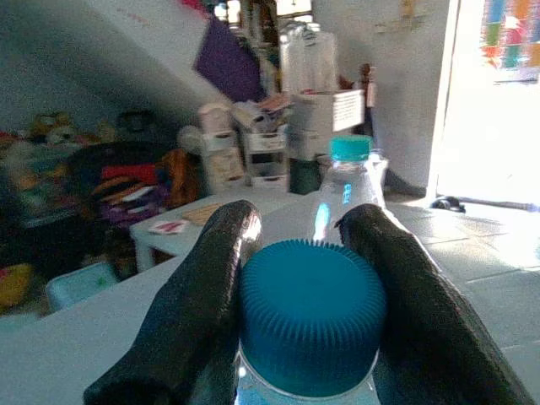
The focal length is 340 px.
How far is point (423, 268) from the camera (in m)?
0.066
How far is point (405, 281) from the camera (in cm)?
6.5
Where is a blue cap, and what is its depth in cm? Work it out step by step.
Pixel: (310, 315)
Endpoints: (240, 320), (381, 327)
Size in the image = sqrt((381 - 240)^2 + (327 - 320)^2) = 141 px
Real size: about 2.6 cm
Depth = focal length * real size / size in the image = 340 * 2.6 / 141 = 6.3 cm
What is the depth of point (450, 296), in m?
0.061
